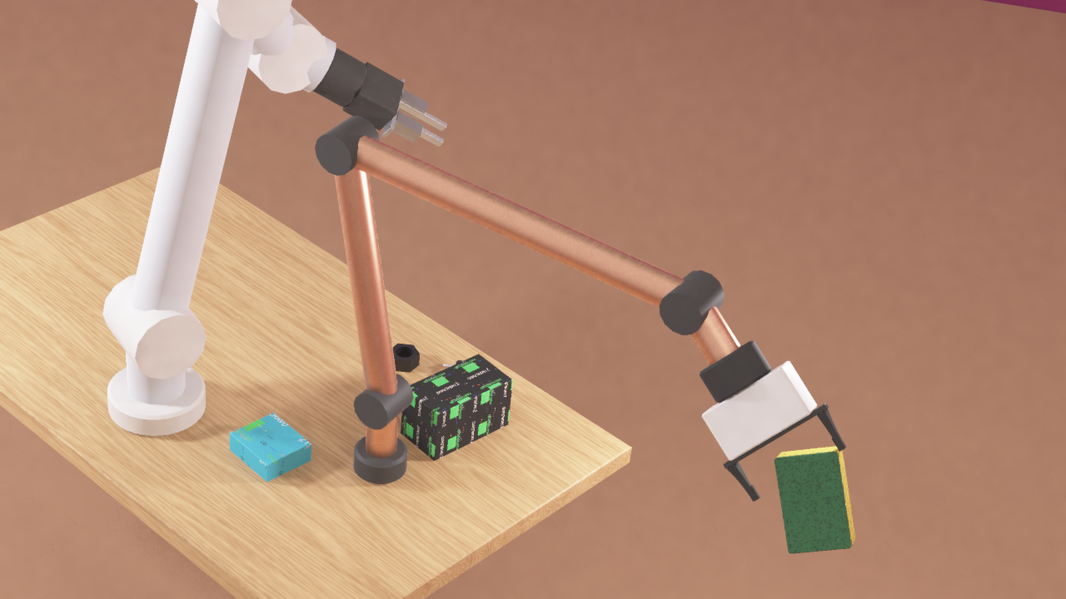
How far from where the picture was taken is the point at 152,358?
232.3 centimetres

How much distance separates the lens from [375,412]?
7.519 ft

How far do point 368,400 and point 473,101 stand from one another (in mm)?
2303

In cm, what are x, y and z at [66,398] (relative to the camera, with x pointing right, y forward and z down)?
(-62.4, 244.0, 13.3)

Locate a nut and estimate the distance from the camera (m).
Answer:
(405, 357), 2.579 m

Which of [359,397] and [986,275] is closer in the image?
[359,397]

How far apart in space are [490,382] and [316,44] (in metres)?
0.497

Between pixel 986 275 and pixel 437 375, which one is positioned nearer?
pixel 437 375

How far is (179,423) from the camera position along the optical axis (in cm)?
239.3

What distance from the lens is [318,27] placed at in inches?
187.36

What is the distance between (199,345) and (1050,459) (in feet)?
6.183

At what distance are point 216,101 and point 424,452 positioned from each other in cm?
54.8

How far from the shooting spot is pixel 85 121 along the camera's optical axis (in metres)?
4.265

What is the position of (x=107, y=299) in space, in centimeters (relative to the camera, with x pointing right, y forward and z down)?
(-55.0, 236.2, 0.1)

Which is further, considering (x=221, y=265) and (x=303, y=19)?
(x=221, y=265)

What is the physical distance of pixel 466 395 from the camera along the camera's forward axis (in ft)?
7.863

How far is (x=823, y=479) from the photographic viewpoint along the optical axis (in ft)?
6.522

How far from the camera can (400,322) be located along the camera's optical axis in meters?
2.650
